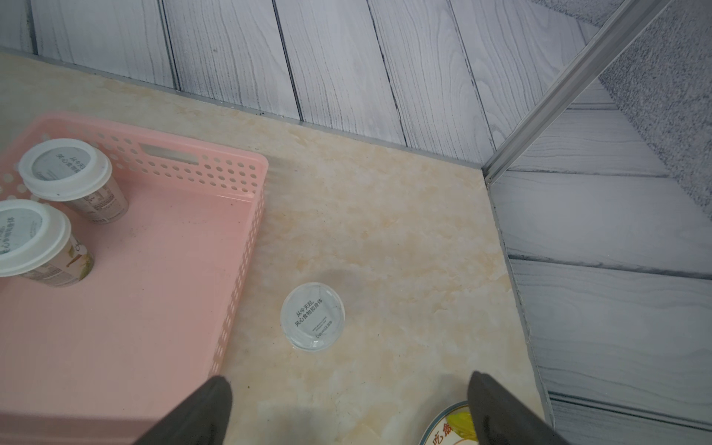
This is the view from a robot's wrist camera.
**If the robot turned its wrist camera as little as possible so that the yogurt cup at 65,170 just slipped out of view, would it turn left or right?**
right

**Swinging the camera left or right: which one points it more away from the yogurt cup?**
right

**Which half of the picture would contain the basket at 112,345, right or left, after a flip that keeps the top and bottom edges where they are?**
right

